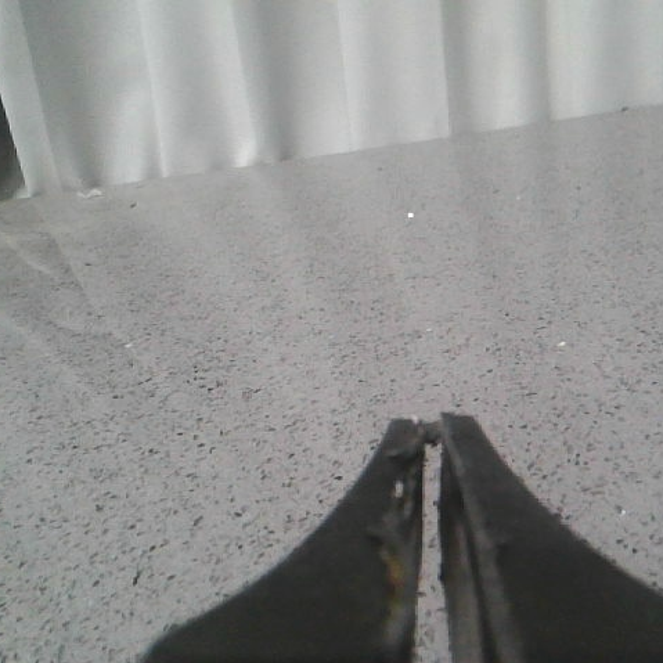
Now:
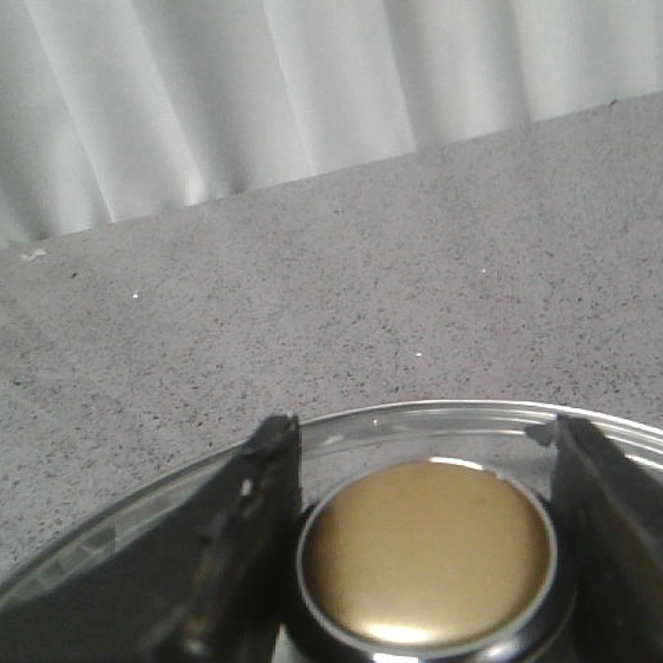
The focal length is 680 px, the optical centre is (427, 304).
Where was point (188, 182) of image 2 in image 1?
[242, 145]
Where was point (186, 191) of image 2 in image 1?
[238, 154]
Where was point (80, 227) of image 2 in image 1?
[133, 179]
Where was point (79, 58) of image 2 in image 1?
[168, 20]
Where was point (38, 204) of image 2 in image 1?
[98, 153]
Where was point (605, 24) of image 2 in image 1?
[623, 40]
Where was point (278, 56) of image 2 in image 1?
[342, 37]
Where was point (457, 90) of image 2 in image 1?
[492, 85]
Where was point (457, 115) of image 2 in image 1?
[489, 107]
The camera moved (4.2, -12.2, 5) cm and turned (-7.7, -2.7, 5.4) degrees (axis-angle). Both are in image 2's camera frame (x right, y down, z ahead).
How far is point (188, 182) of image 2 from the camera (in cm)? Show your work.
Match in image 1: (242, 145)
Lens distortion: small
Without the rotation = (242, 145) rotated by (7.7, 2.7, -5.4) degrees = (251, 65)
Disparity in y = 65 - 182 = -117 px
Pixels from centre = 65 - 304 = -239 px
Depth = (focal length * move down - pixels from centre * move ahead) / disparity = (680 * (-12.2) - (-239) * 5) / (-117) = (-8296 - (-1195)) / (-117) = -7101 / (-117) = 60.7 cm
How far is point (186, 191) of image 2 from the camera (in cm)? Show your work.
Match in image 1: (238, 154)
Lens distortion: small
Without the rotation = (238, 154) rotated by (7.7, 2.7, -5.4) degrees = (248, 75)
Disparity in y = 75 - 191 = -116 px
Pixels from centre = 75 - 304 = -229 px
Depth = (focal length * move down - pixels from centre * move ahead) / disparity = (680 * (-12.2) - (-229) * 5) / (-116) = (-8296 - (-1145)) / (-116) = -7151 / (-116) = 61.6 cm
